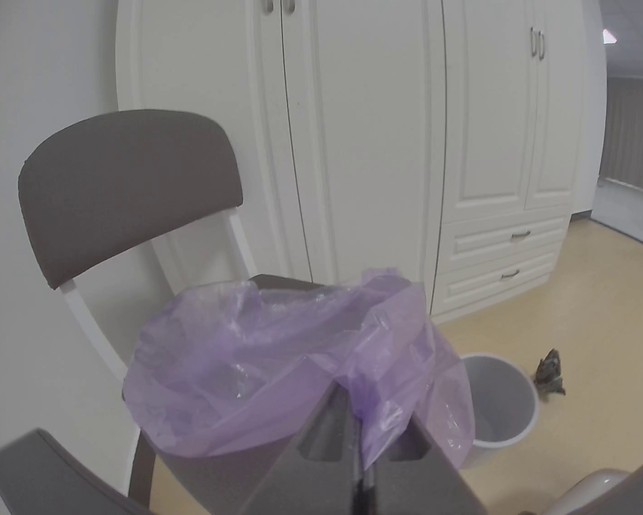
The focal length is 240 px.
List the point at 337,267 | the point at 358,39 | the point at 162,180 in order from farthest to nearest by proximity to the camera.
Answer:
the point at 337,267
the point at 358,39
the point at 162,180

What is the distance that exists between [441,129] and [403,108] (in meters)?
0.125

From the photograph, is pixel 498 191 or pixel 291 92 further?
pixel 498 191

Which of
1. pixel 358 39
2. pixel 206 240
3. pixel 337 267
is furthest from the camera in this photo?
pixel 337 267

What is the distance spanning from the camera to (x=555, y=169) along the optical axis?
1.979 ft

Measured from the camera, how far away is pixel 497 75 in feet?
1.455

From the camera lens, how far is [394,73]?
1.457 ft

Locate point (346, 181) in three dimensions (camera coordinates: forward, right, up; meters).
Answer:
(0.555, 0.058, 0.183)

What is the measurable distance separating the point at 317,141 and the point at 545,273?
1.222 meters

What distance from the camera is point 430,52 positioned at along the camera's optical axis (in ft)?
1.373

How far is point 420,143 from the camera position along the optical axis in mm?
528

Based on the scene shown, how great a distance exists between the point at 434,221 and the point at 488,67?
1.609ft

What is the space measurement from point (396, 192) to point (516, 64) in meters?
0.582

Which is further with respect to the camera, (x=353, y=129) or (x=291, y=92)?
(x=353, y=129)

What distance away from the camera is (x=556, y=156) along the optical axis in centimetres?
57.7

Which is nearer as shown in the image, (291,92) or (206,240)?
(291,92)

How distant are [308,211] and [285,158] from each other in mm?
138

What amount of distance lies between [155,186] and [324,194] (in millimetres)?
359

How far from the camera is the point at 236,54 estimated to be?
395mm

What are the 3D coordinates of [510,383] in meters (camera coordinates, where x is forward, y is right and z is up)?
(0.403, 0.426, -0.306)

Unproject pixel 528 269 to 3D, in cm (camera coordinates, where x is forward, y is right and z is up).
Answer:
(81.1, 92.0, -6.2)

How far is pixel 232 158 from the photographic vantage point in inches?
17.97

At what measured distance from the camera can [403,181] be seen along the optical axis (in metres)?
0.571
